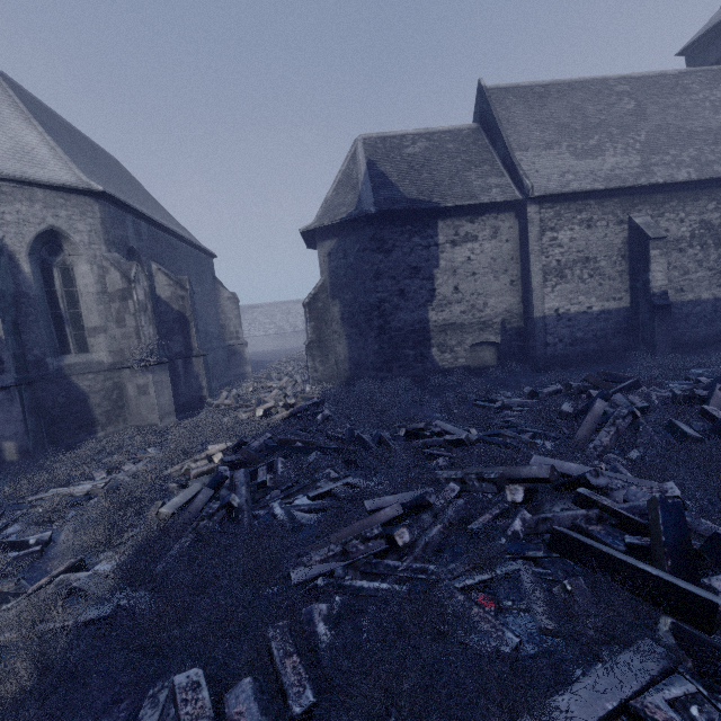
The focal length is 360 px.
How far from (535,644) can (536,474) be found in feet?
6.99

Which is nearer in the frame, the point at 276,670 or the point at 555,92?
the point at 276,670

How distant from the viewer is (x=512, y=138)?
15625mm

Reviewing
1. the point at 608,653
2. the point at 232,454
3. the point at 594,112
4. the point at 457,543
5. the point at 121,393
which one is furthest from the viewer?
the point at 594,112

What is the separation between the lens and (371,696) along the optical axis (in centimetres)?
239

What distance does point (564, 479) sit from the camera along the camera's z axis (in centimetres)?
502

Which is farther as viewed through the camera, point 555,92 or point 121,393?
point 555,92

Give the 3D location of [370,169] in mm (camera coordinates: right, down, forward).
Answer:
(418, -8338, 15742)

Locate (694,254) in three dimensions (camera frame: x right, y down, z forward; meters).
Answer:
(13.65, -4.35, 14.73)

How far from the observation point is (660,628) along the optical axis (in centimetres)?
270

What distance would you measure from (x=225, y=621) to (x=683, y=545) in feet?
13.4

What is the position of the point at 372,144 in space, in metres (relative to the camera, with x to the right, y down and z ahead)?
(0.56, -10.13, 16.92)

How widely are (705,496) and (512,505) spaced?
7.54 feet

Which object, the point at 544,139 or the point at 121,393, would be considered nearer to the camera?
the point at 121,393

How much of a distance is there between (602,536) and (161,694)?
4168 millimetres

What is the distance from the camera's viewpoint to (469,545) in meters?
3.99

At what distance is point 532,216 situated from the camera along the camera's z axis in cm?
1424

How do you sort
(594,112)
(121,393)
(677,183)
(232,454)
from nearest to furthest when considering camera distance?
(232,454), (121,393), (677,183), (594,112)

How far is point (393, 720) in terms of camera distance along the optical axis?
95.8 inches

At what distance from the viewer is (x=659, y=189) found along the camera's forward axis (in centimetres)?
1441

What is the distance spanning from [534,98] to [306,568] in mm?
21202

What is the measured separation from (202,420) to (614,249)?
16802 mm

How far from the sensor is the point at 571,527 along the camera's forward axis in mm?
3959
